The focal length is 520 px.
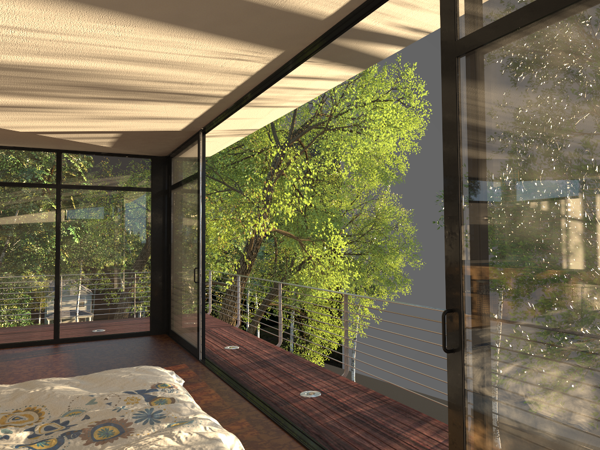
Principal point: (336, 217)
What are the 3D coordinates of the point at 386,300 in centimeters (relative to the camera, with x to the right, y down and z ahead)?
(42, 69, 430)

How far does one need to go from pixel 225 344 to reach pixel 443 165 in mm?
4976

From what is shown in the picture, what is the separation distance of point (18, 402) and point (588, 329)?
2.24m

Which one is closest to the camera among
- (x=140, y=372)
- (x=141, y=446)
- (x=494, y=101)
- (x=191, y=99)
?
(x=141, y=446)

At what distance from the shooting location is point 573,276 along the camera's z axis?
1562 mm

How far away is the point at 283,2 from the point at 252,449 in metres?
2.56

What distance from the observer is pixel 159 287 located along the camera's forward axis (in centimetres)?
720

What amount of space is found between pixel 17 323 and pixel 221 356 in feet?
9.02

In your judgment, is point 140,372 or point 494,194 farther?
point 140,372

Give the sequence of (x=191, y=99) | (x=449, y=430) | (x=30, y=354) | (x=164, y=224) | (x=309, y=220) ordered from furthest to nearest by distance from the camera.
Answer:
(x=309, y=220), (x=164, y=224), (x=30, y=354), (x=191, y=99), (x=449, y=430)

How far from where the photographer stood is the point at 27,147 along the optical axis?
21.4ft

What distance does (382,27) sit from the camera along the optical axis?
3.10 meters

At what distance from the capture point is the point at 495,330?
1.84m

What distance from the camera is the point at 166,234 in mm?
7276

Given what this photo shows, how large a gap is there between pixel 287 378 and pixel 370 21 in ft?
10.6

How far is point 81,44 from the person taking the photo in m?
2.65

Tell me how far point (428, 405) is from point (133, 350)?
108 ft

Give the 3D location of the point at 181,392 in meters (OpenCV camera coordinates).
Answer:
(-0.72, 0.81, 2.40)

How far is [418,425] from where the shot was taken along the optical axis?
11.6 ft

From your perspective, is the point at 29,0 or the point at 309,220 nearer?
the point at 29,0

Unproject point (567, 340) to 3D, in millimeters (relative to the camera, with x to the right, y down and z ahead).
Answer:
(704, 374, 1577)

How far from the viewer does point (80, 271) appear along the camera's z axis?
674 cm

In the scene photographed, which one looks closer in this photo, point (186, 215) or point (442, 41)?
point (442, 41)
